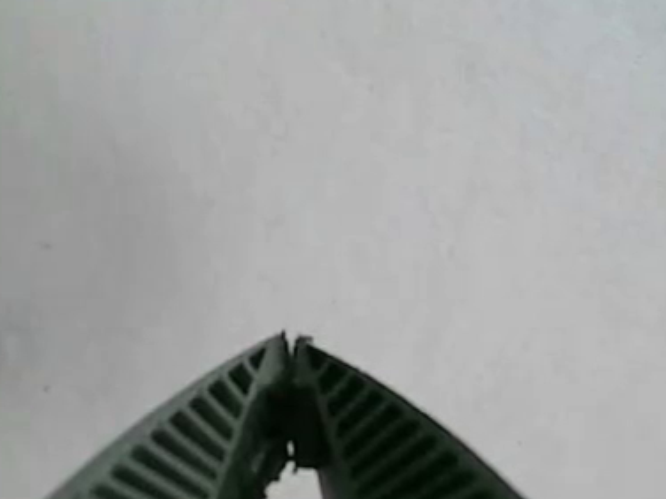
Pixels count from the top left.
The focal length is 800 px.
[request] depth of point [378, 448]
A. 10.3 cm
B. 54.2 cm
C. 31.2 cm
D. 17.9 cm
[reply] A
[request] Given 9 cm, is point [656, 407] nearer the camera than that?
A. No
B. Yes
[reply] A
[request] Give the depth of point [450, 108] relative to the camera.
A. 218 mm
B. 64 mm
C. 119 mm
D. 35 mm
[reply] A
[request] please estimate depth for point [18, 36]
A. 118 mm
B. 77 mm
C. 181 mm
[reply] C
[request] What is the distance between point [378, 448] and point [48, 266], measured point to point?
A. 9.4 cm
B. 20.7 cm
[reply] A
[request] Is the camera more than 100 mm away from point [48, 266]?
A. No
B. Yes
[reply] B
